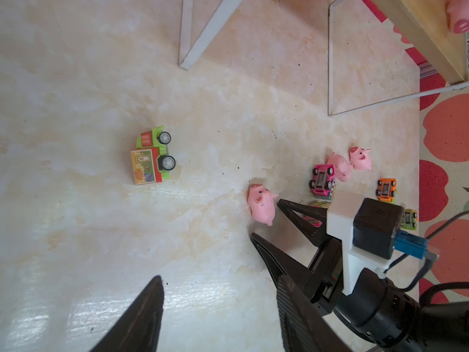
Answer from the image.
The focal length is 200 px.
<question>Distance, please: fingertips to the pink pig at (260, 198). Tell me briefly.</question>
<answer>Roughly 16.4 centimeters.</answer>
